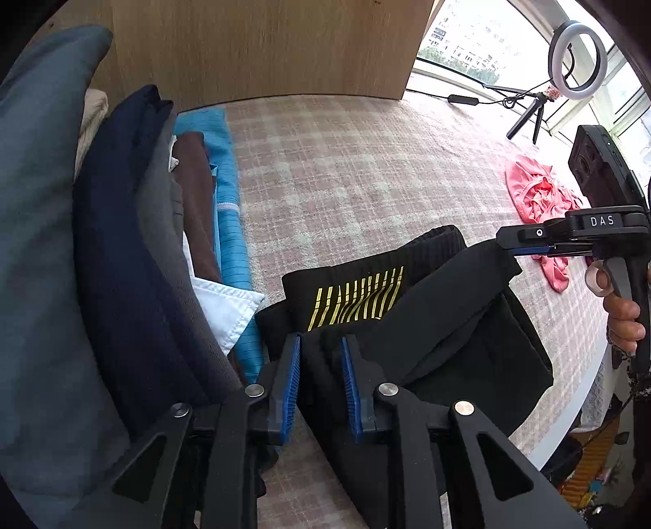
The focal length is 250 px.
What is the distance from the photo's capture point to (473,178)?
0.280 metres

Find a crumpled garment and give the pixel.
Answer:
(537, 203)

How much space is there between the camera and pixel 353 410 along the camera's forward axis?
0.067 meters

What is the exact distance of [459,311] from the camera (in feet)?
0.521

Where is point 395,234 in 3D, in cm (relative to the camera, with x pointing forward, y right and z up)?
(21.8, 6.7, 3.8)

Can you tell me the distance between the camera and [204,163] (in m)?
0.152

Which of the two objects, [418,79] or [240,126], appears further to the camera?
[418,79]

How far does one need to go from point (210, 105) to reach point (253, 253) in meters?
0.216

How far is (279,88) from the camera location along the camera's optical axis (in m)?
0.251

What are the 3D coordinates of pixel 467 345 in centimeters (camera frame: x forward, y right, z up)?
(18.3, 12.5, -6.0)

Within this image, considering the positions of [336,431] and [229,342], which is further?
[336,431]

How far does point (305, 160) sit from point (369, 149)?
0.256 feet

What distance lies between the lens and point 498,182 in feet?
0.972

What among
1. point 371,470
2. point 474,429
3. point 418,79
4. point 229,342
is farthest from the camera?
point 418,79

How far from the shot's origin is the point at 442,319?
155 millimetres

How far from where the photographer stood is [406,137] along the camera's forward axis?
0.271 m

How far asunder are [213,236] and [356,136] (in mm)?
200

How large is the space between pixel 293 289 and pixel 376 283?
2.28 inches
